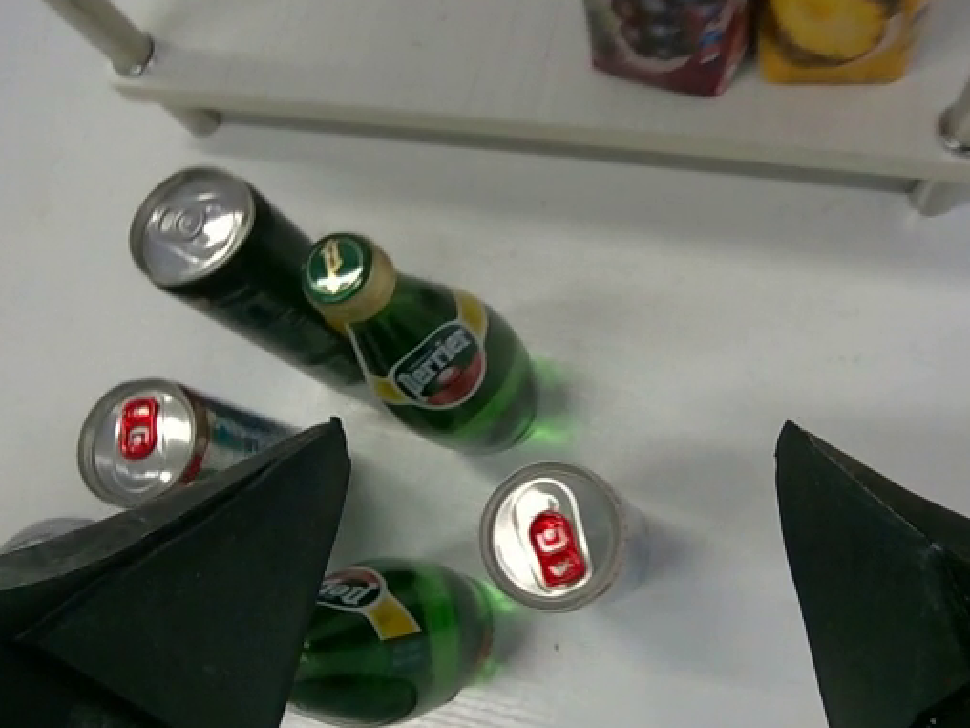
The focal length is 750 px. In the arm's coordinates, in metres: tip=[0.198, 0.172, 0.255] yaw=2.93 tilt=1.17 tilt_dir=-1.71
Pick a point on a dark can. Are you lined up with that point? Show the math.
Dark can: at (210, 241)
Going straight down, the gripper lands at: (662, 528)
Offset right in the image ≈ -0.163 m
Offset up in the image ≈ 0.103 m
Image right, in the arm's axes = (cos(yaw), sin(yaw)) = (cos(2.93), sin(2.93)) = (-0.978, 0.210)
Image up, in the arm's axes = (-sin(yaw), cos(yaw)) = (-0.210, -0.978)
Move = offset right × image right + offset up × image up = -0.163 × (-0.978, 0.210) + 0.103 × (-0.210, -0.978) = (0.138, -0.135) m
Goal = tip + move = (0.198, 0.172) + (0.138, -0.135) = (0.336, 0.037) m
Distance to move = √(0.138² + (-0.135)²) = 0.193 m
Lined up (within 0.02 m)? 0.193 ≥ 0.02, so no
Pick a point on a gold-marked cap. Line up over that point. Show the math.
Gold-marked cap: at (350, 272)
Going straight down, the gripper lands at: (662, 528)
Offset right in the image ≈ -0.081 m
Offset up in the image ≈ 0.067 m
Image right, in the arm's axes = (cos(yaw), sin(yaw)) = (cos(2.93), sin(2.93)) = (-0.978, 0.210)
Image up, in the arm's axes = (-sin(yaw), cos(yaw)) = (-0.210, -0.978)
Move = offset right × image right + offset up × image up = -0.081 × (-0.978, 0.210) + 0.067 × (-0.210, -0.978) = (0.065, -0.083) m
Goal = tip + move = (0.198, 0.172) + (0.065, -0.083) = (0.263, 0.089) m
Distance to move = √(0.065² + (-0.083)²) = 0.105 m
Lined up already (within 0.02 m)? 0.105 ≥ 0.02, so no
